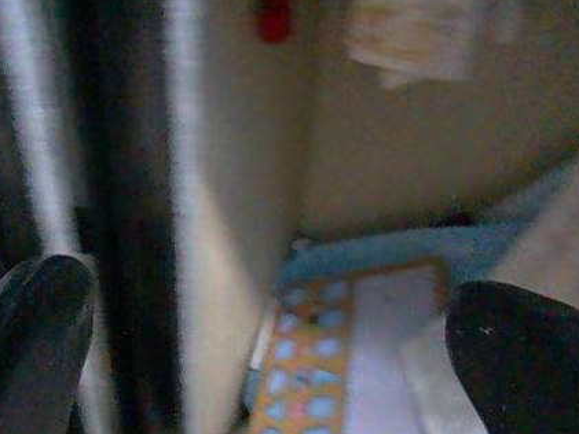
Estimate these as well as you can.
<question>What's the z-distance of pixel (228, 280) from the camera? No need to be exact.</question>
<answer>It's 52 cm away.</answer>
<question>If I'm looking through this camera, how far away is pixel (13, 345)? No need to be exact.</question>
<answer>Close to 7 cm.</answer>
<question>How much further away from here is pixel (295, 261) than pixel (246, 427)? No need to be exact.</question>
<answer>13 cm farther.</answer>
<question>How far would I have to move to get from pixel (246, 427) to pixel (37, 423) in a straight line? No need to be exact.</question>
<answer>Close to 58 cm.</answer>
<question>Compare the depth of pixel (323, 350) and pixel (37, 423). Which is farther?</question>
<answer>My answer is pixel (323, 350).</answer>
